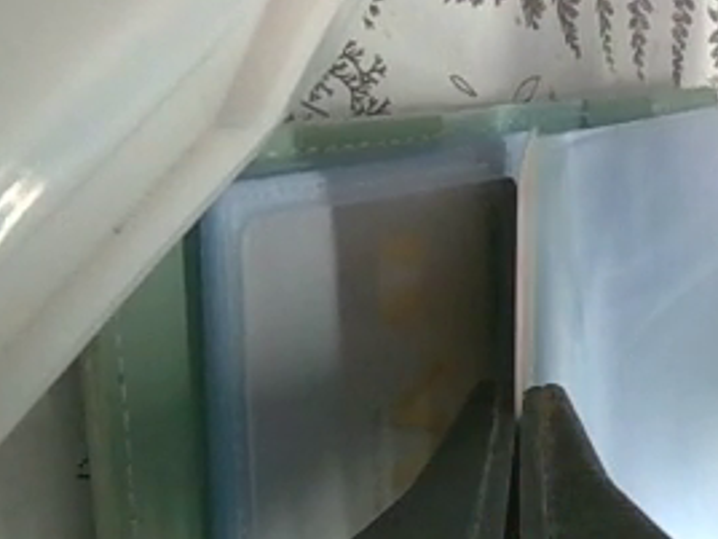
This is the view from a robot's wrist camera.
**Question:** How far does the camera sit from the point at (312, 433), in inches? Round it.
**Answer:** The distance between the lens and the point at (312, 433) is 6 in.

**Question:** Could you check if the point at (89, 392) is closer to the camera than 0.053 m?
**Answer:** No.

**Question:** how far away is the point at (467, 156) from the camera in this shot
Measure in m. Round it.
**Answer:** The depth of the point at (467, 156) is 0.17 m.

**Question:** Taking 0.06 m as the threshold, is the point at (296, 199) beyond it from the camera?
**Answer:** Yes.

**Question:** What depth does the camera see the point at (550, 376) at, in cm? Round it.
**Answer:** The distance between the lens and the point at (550, 376) is 18 cm.

